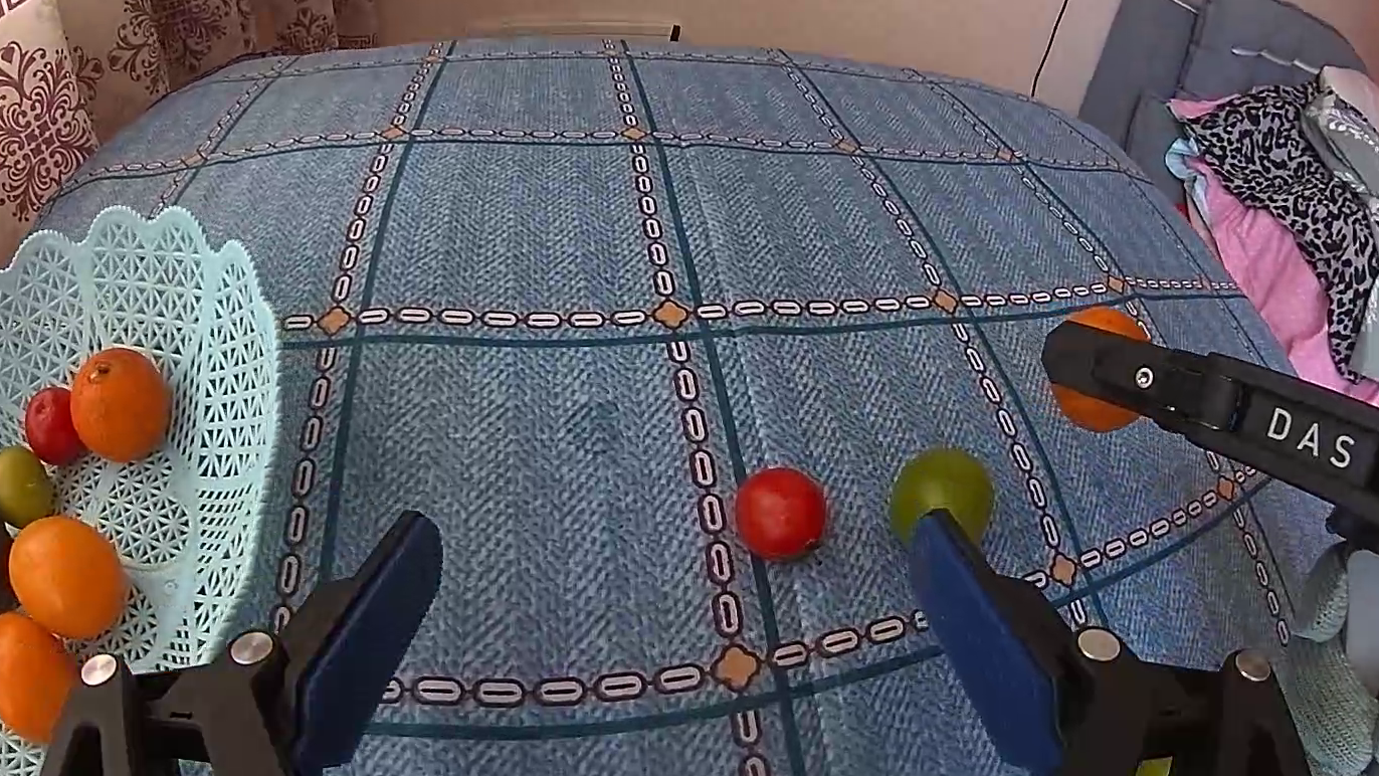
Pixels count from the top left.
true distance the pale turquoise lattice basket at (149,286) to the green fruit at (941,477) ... 277 millimetres
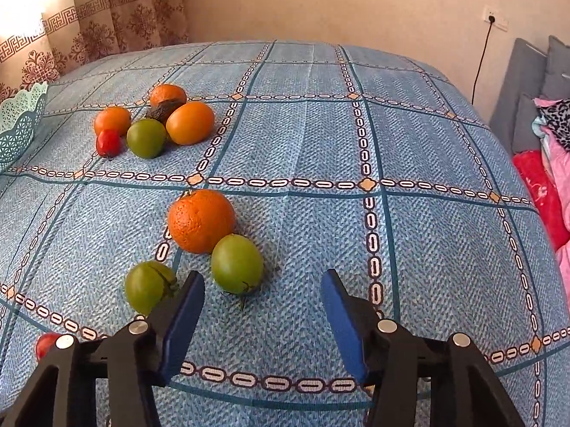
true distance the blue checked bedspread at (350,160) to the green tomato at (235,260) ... 127 millimetres
